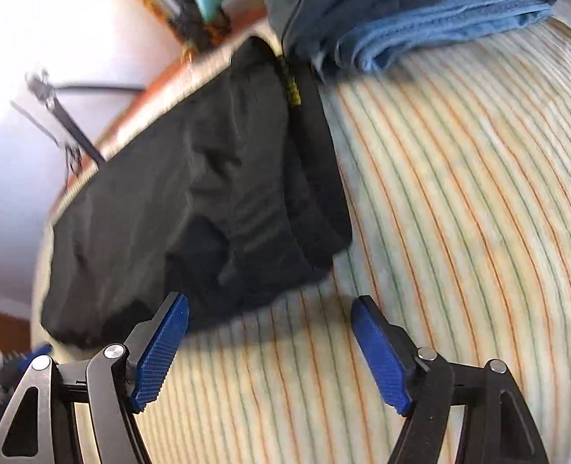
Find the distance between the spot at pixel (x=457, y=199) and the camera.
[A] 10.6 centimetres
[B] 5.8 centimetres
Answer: A
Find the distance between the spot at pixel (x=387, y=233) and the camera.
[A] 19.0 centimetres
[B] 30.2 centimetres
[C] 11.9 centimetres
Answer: C
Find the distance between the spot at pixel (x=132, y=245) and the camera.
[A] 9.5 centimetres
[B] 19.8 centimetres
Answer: B
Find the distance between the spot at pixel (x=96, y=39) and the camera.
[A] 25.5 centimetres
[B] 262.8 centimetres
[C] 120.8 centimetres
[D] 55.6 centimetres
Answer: A
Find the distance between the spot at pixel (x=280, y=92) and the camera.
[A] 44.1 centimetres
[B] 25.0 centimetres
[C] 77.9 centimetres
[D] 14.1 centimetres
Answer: D
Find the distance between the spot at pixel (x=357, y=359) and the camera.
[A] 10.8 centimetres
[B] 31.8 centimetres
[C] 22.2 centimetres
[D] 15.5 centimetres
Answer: A
